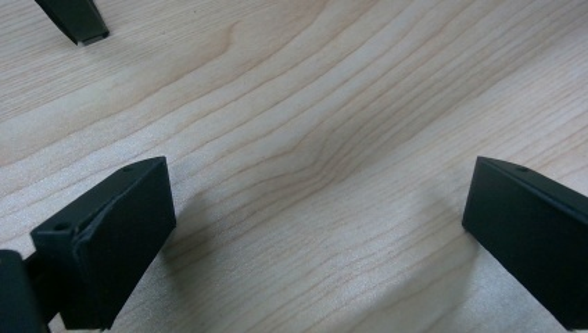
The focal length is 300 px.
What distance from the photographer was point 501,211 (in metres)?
0.085

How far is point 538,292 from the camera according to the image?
0.246 feet

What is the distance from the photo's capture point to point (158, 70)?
16.5cm

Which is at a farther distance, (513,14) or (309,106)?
(513,14)

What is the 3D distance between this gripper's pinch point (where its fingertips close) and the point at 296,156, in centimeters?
3.3

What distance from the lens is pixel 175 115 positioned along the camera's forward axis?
0.496 feet

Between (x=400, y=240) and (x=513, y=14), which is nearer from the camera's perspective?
(x=400, y=240)

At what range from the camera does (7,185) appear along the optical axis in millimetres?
133

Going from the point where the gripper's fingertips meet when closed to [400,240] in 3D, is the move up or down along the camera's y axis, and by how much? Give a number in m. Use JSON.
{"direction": "down", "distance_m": 0.029}

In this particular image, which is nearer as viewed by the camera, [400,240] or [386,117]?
[400,240]

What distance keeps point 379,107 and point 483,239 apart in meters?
0.084

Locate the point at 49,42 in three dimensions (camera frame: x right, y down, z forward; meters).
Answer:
(-0.140, -0.071, 0.171)

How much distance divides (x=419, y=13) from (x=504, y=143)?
0.099 meters

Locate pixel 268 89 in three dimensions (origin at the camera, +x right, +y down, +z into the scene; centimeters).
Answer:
(-1.4, -4.1, 16.0)

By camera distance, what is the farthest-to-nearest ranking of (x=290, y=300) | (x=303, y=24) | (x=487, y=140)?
(x=303, y=24), (x=487, y=140), (x=290, y=300)

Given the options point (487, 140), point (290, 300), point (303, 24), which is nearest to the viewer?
point (290, 300)

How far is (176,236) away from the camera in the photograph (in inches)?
4.90

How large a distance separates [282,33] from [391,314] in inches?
6.17

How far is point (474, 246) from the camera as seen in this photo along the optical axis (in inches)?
4.95

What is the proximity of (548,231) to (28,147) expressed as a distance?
0.200 metres

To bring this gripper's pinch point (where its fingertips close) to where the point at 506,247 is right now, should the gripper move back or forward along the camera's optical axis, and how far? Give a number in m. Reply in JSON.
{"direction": "back", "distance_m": 0.028}

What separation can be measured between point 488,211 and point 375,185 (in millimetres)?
52

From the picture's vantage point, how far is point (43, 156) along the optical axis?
13.9 centimetres

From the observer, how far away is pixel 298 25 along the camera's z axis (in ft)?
0.600

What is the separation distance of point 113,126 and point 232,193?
7.1 centimetres

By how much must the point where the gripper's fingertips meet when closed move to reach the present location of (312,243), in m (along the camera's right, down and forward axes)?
(-0.002, 0.030, 0.014)

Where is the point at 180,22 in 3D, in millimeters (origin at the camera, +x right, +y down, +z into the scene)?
(-69, -88, 183)
